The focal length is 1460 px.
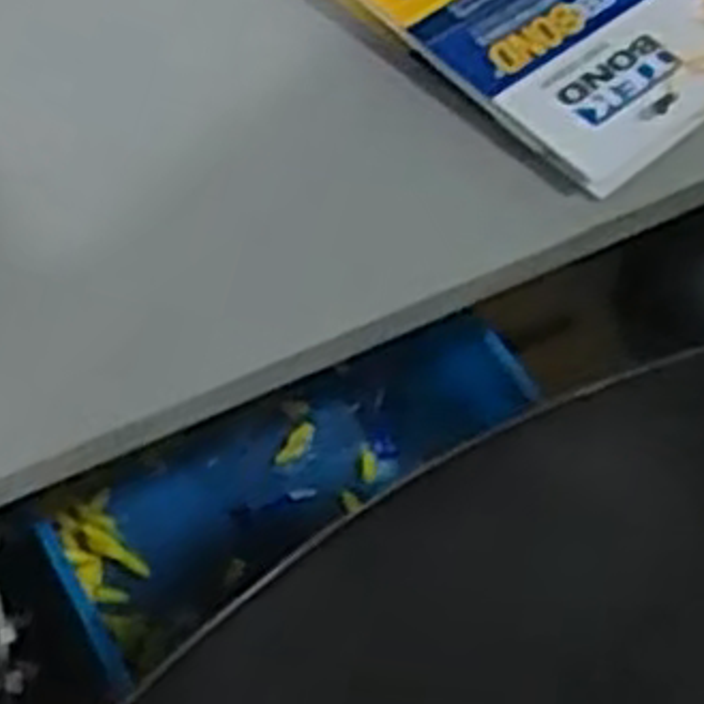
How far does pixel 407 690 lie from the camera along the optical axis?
534mm

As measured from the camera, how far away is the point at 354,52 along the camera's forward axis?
2.325ft

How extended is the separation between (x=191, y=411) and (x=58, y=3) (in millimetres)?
292

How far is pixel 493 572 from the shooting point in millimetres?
558

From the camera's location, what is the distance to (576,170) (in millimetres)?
675

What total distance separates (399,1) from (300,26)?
50 mm

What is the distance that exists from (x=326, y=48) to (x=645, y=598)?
310 mm

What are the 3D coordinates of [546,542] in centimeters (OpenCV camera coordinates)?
(7.3, 7.1, 56.2)

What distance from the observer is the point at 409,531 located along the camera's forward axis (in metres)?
0.57

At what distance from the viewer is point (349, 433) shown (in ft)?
3.58

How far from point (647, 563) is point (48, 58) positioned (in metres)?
0.42

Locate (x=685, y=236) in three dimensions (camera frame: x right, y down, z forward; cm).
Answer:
(28.9, -10.1, 130.1)

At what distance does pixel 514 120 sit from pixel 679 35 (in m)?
0.09

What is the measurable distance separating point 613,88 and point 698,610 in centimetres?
26.1

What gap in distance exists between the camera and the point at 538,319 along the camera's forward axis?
1.41m

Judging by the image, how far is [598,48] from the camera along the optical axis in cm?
70.4

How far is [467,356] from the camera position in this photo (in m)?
1.01

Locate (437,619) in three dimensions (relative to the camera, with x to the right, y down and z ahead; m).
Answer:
(0.031, 0.098, 0.548)
